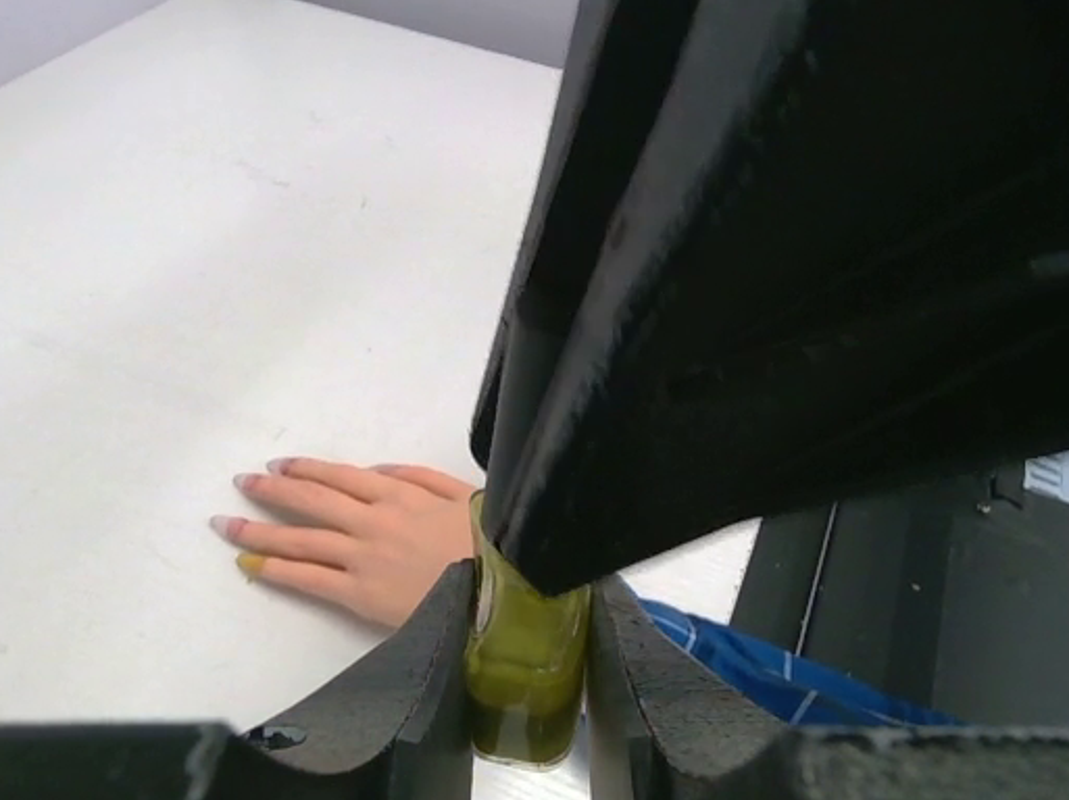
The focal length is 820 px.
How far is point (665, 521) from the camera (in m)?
0.096
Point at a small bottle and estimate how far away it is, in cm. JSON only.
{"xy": [526, 636], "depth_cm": 11.8}
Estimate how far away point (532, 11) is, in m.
0.779
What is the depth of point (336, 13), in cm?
80.7
